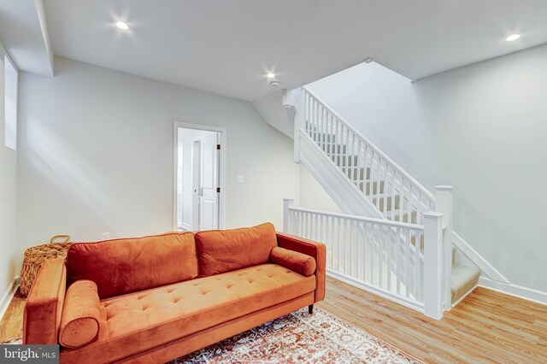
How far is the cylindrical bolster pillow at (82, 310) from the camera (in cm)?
135.0
